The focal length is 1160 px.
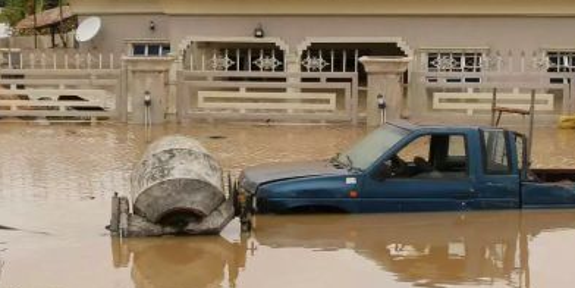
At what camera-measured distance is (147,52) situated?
100 ft

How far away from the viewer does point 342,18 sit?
27.1 m

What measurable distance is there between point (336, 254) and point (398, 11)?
51.4 ft

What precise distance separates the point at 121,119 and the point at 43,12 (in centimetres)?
2698

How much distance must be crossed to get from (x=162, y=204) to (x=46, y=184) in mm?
4401

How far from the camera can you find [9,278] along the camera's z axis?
417 inches

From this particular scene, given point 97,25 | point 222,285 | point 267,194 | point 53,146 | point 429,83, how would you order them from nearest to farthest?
point 222,285 < point 267,194 < point 53,146 < point 429,83 < point 97,25

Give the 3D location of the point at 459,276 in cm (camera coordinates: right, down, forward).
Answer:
(160, 124, 1105)

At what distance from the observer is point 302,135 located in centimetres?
2166

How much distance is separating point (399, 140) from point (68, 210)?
4.11 m

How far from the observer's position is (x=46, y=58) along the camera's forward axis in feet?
87.0

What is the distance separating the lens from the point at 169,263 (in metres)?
11.3

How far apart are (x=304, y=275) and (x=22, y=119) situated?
1365 centimetres

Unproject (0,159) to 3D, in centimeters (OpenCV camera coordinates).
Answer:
(-460, 25, 1832)

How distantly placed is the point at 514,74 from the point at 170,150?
12.5 metres

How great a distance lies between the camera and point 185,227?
40.1 ft

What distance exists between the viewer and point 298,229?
1279 cm

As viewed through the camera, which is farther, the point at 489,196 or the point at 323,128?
the point at 323,128

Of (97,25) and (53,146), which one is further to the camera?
(97,25)

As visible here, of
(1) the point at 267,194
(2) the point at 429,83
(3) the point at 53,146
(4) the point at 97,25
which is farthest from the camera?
(4) the point at 97,25

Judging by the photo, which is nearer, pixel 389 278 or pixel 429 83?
pixel 389 278

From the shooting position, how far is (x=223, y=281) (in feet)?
35.2

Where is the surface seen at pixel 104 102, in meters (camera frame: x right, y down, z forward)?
(-3.69, -0.84, 23.23)
